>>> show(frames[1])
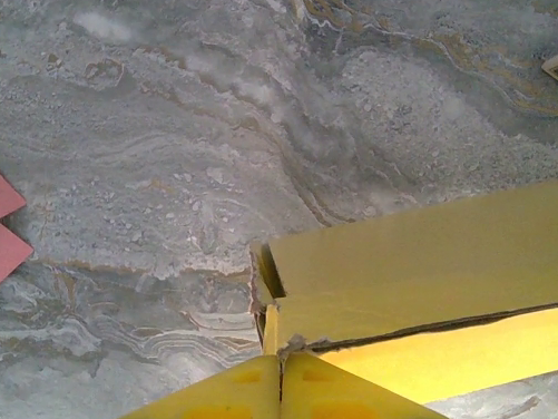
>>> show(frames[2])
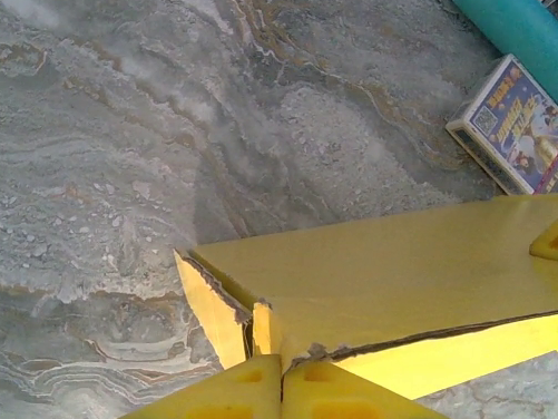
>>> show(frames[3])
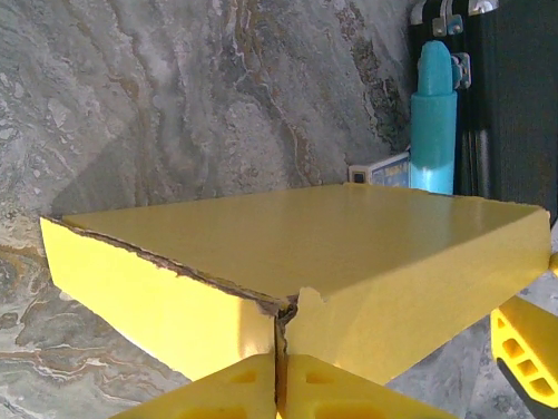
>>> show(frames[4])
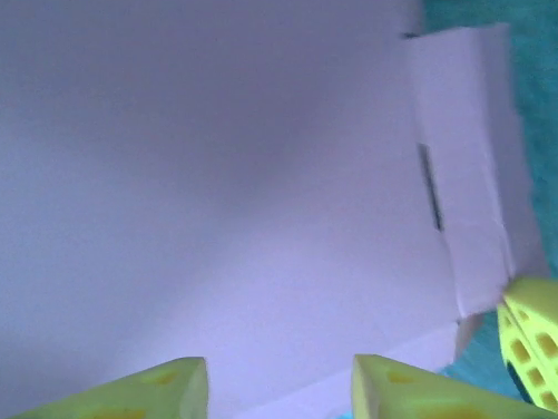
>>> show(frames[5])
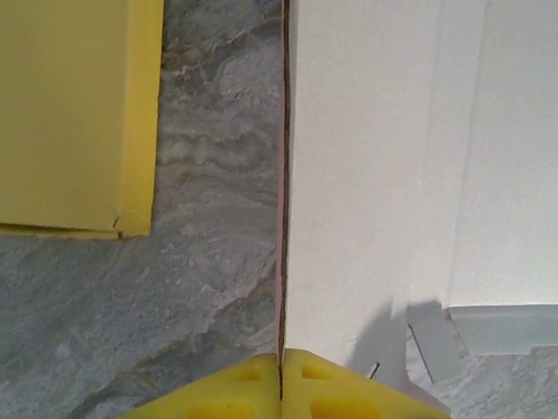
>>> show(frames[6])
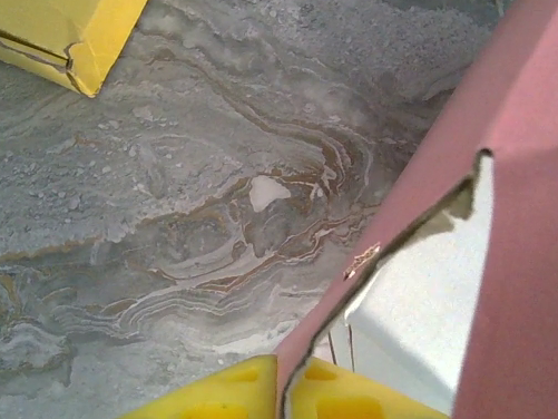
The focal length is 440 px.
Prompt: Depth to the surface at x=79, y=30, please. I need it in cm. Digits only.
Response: 19.2

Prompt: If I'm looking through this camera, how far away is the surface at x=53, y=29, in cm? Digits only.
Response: 19.0

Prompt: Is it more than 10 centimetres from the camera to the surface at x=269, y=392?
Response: No.

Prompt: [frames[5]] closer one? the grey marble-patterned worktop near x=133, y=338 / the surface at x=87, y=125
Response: surface at x=87, y=125

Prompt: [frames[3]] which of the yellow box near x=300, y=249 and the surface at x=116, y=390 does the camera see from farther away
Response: surface at x=116, y=390

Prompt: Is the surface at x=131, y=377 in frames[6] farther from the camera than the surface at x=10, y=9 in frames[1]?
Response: No.

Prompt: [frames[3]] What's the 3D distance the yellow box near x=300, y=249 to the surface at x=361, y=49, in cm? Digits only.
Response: 22.3

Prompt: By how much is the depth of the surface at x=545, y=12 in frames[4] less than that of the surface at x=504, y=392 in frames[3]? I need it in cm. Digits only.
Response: 39.4

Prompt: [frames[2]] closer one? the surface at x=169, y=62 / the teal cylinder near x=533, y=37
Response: surface at x=169, y=62

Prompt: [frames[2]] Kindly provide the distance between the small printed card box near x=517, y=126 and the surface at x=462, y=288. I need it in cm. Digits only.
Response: 20.0

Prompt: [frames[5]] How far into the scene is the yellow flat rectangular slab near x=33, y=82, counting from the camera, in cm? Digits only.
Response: 25.5

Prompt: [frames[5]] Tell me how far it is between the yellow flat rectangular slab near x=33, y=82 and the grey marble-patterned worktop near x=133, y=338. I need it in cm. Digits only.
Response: 17.2

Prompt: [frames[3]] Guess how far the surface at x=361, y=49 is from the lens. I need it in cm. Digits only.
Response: 31.4

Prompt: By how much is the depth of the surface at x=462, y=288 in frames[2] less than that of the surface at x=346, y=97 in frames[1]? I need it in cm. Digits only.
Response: 12.5

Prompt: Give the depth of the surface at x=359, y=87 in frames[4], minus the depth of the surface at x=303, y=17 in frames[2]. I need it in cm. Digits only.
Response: -3.7

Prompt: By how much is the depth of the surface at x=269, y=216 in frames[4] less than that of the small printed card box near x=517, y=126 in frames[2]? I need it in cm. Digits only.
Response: 7.0

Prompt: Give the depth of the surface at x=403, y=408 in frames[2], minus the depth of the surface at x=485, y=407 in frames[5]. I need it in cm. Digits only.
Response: -19.8

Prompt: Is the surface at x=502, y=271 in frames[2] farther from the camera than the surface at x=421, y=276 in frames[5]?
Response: No.

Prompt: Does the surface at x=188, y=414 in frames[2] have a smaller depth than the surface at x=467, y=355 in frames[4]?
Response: Yes.

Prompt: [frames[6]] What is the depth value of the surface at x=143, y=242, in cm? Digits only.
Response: 21.9

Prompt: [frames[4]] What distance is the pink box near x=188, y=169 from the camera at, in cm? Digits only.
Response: 19.1

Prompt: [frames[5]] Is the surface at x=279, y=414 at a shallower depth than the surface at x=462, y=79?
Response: Yes.

